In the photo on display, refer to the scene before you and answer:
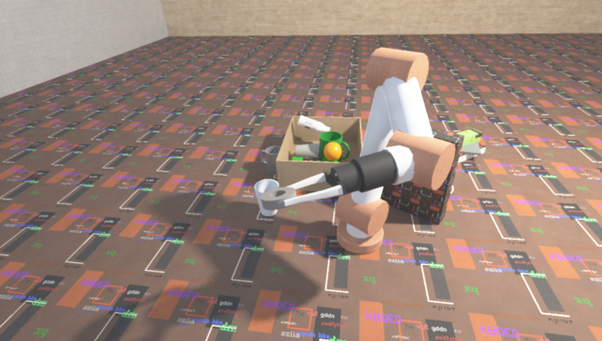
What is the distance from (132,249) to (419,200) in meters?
0.866

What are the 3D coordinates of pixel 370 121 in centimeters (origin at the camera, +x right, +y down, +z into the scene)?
(17.4, -12.3, 81.7)

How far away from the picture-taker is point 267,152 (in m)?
1.248

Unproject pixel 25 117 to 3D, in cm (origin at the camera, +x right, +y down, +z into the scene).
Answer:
(-159.3, -30.5, 190.0)

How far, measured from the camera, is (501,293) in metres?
0.790

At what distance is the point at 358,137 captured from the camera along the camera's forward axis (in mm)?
1476

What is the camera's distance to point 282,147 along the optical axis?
3.988ft

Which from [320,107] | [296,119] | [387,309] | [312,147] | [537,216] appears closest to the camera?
[387,309]

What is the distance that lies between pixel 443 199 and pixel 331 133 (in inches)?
20.87

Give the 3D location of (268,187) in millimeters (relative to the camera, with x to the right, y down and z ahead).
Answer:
(-106, 55, 1080)

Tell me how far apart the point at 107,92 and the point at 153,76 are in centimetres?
41.6

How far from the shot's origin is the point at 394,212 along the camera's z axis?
106.4 cm

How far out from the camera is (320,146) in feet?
4.262

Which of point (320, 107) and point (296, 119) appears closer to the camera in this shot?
point (296, 119)

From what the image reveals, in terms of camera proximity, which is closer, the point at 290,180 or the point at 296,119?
the point at 290,180

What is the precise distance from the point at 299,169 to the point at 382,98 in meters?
0.440

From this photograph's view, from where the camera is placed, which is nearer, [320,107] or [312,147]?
[312,147]

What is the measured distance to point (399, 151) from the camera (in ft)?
2.147

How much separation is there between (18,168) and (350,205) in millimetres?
1428

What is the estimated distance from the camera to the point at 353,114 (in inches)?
69.77

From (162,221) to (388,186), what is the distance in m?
0.737

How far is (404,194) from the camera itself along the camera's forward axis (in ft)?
3.393

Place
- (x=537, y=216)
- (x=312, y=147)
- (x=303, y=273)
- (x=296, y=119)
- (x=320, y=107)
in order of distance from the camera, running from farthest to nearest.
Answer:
(x=320, y=107) > (x=296, y=119) > (x=312, y=147) > (x=537, y=216) > (x=303, y=273)
